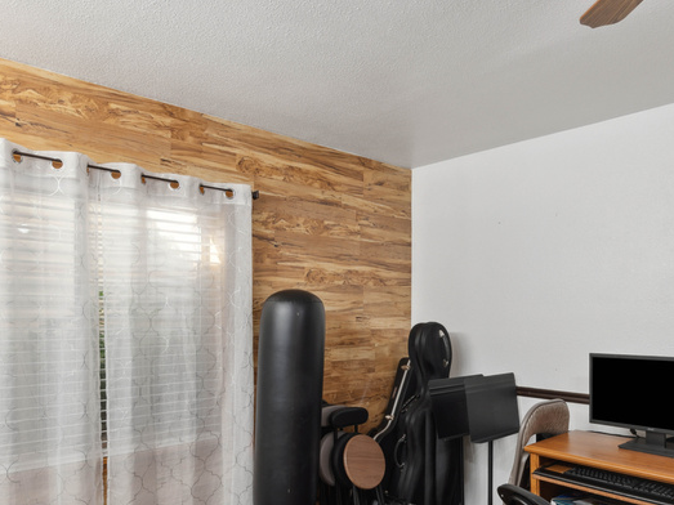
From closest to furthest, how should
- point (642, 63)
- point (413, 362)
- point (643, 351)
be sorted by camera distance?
point (642, 63) < point (643, 351) < point (413, 362)

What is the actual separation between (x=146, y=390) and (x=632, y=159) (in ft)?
9.23

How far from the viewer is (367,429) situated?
3708 mm

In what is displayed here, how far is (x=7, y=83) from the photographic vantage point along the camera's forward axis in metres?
2.54

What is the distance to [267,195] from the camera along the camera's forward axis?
11.1 feet

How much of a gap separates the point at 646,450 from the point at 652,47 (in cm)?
176

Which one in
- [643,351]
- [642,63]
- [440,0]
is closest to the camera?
[440,0]

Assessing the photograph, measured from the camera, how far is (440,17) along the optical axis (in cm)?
211

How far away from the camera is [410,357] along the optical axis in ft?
11.9

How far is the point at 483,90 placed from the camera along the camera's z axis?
9.03 feet

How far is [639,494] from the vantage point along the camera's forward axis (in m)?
2.20

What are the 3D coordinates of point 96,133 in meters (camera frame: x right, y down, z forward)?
(-1.14, -0.55, 2.77)

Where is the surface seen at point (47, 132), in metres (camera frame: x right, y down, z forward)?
(-1.30, -0.52, 2.63)

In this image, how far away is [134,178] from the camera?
2769 millimetres

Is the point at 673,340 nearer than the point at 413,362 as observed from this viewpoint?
Yes

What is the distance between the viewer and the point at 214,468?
9.53 ft

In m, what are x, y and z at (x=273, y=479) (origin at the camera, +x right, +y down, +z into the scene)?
(-0.31, 1.15, 2.72)

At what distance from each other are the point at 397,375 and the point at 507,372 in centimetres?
76

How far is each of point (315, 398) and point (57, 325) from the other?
124 centimetres

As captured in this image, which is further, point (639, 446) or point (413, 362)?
point (413, 362)

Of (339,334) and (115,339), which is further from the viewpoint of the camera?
(339,334)

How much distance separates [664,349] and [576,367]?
0.49 metres

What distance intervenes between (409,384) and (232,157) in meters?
1.80
